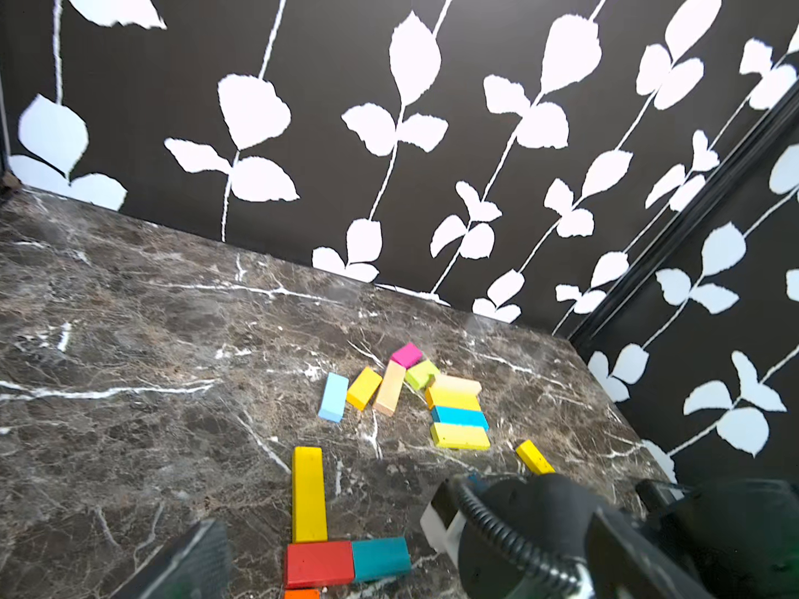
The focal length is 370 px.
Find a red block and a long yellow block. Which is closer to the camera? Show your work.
Red block: at (320, 563), depth ≈ 32.8 cm
Long yellow block: at (368, 380), depth ≈ 52.3 cm
Compare the depths: 32.8 < 52.3
Answer: red block
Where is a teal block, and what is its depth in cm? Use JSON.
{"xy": [379, 557], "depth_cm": 35.6}
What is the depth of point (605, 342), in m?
0.979
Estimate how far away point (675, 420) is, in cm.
80.2
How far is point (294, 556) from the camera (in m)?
0.323
